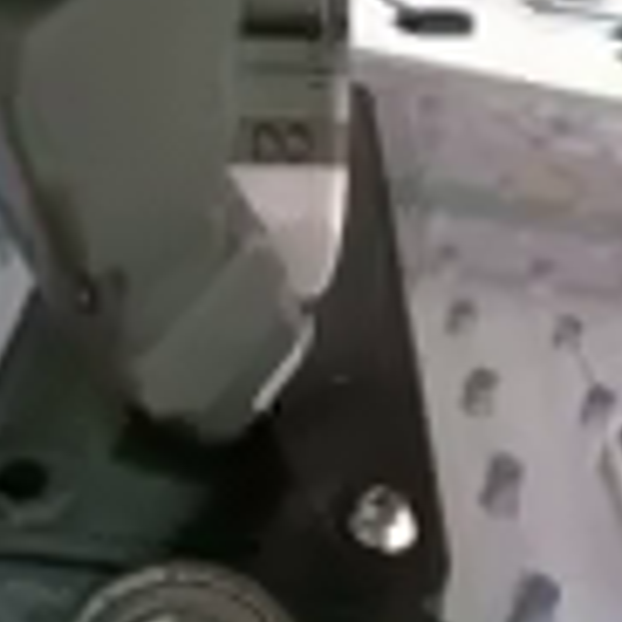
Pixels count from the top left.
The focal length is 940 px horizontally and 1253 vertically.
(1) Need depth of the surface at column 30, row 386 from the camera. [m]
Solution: Roughly 0.150 m
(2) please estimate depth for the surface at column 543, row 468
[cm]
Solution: Roughly 16.7 cm
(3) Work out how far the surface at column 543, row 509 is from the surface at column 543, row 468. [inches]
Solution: Roughly 0.4 in
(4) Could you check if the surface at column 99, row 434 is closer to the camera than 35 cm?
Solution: Yes
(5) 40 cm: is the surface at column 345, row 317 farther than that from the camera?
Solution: No
